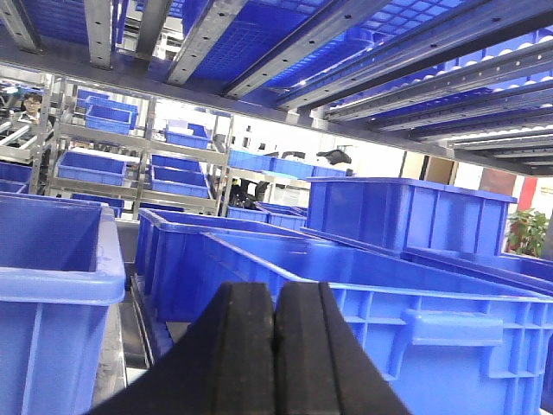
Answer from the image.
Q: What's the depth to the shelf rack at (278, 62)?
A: ~0.800 meters.
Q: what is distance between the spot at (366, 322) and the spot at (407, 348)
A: ~0.054 meters.
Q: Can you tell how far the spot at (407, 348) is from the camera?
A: ~0.382 meters.
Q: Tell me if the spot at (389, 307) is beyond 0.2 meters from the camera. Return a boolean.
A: True
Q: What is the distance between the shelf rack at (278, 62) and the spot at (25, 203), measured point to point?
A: ~0.487 meters.
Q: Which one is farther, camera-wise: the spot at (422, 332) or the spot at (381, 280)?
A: The spot at (381, 280).
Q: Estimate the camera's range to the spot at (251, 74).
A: ~0.903 meters.
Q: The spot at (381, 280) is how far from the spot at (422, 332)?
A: ~0.359 meters.
